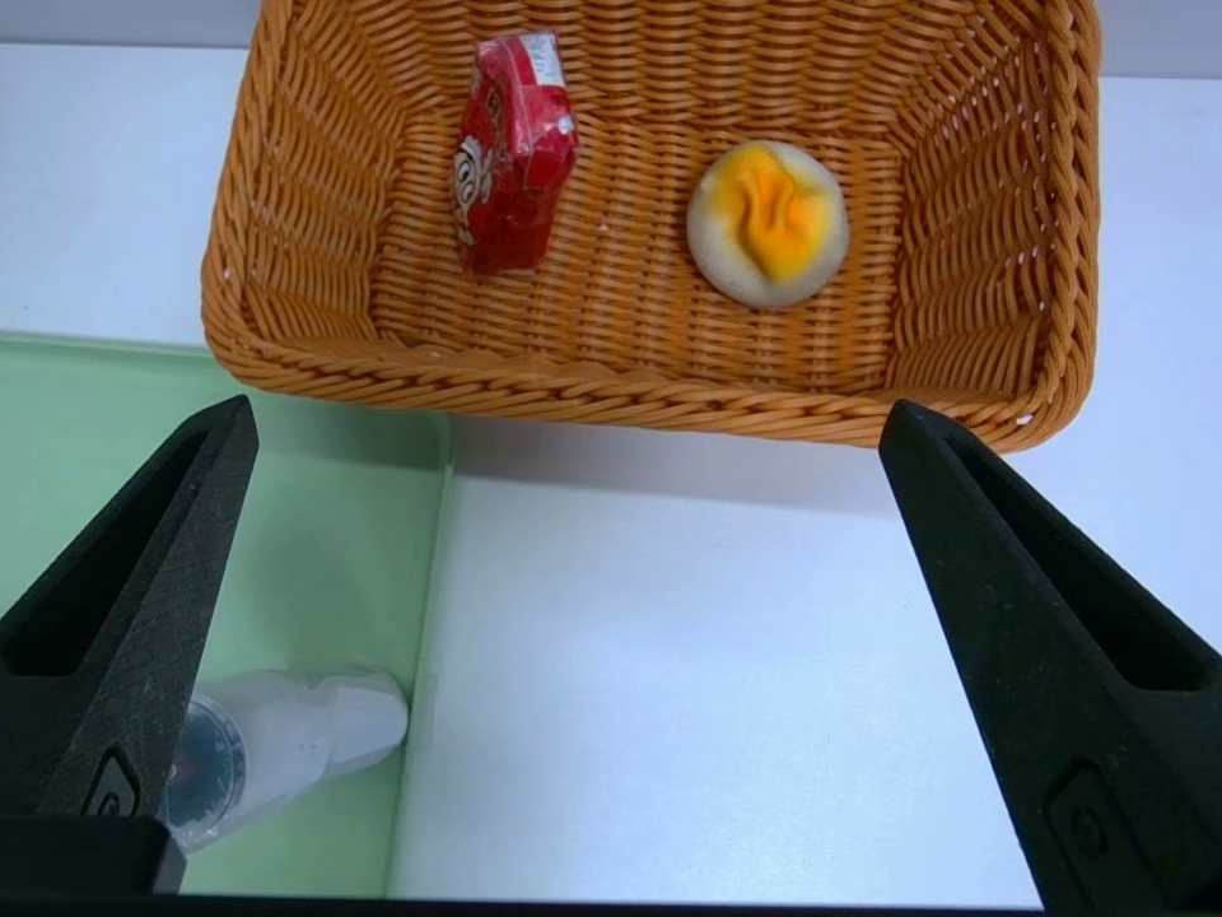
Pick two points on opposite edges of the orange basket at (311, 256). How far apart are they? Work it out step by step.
Physical size ≈ 29.6 cm
Edges: (212, 220), (1098, 227)
Size in the image = sqrt((1098 - 212)^2 + (227 - 220)^2) = 886 px
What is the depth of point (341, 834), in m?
0.33
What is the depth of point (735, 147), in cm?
33.2
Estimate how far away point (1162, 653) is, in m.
0.08
